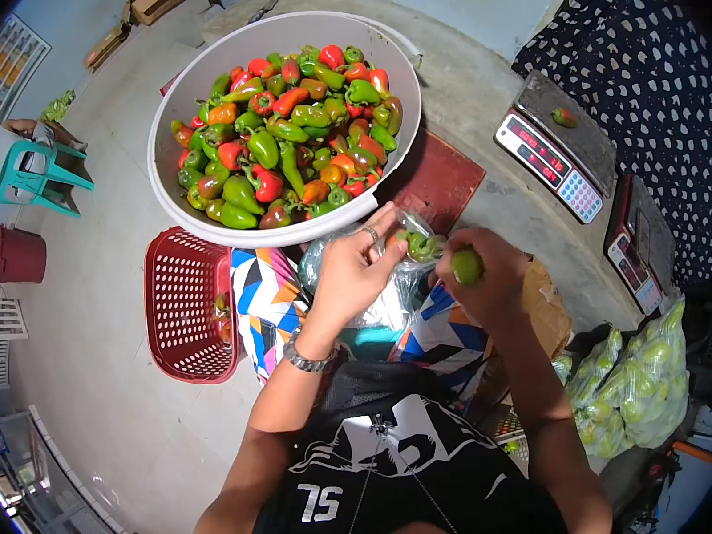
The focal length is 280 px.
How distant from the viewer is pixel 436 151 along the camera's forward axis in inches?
23.14

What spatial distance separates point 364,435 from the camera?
303 mm

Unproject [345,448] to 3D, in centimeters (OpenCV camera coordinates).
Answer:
(-1.2, 24.2, 30.8)

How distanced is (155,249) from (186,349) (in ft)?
1.09

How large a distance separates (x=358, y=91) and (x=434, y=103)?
227 millimetres

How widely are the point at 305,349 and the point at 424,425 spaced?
0.17 meters

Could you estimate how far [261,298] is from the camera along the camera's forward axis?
17.16 inches

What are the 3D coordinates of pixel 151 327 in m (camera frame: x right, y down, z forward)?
(-0.583, 0.176, 0.614)

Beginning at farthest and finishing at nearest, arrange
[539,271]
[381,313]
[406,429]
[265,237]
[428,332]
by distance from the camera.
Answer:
[539,271] > [381,313] > [428,332] > [265,237] > [406,429]

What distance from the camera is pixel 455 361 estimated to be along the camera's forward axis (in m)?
0.45

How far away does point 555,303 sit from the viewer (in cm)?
75.3

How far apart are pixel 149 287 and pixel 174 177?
14.70 inches

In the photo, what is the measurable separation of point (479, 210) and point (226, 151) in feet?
2.41

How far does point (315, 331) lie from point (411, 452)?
0.18 meters

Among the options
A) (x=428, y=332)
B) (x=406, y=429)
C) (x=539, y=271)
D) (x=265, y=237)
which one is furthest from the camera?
(x=539, y=271)

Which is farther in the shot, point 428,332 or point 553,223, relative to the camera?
point 553,223

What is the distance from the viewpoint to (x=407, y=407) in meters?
0.32

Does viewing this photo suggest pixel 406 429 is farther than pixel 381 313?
No

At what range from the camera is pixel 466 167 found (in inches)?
22.99

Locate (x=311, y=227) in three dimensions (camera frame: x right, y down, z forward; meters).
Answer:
(-0.065, -0.058, 0.404)

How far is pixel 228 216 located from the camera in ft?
1.36

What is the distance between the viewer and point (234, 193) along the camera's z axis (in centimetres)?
39.0
